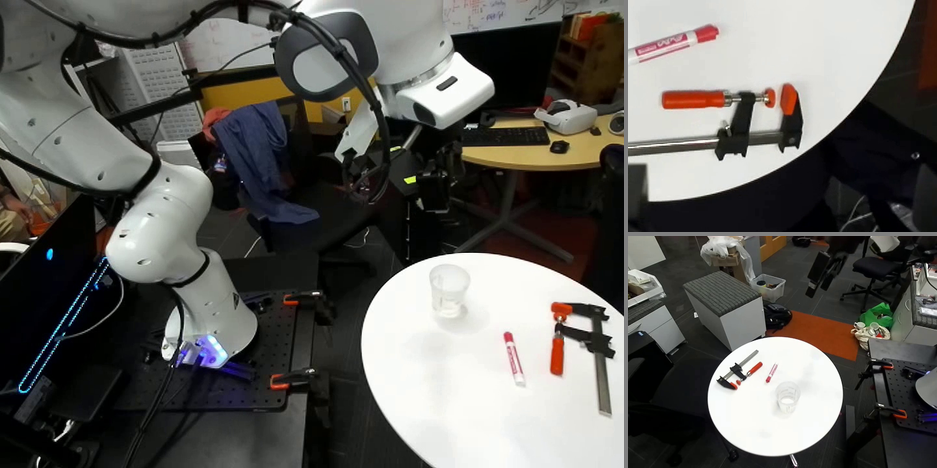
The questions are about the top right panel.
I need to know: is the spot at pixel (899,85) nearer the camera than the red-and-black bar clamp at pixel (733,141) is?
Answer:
no
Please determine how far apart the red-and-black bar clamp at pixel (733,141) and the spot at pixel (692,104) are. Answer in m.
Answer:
Estimated: 0.090m.
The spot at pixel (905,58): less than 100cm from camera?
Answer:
no
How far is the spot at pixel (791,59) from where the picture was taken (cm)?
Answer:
Looks like 68.4cm.
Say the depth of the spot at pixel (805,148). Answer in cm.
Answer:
About 78.1cm.
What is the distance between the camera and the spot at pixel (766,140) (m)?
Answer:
The spot at pixel (766,140) sits about 0.734m away.
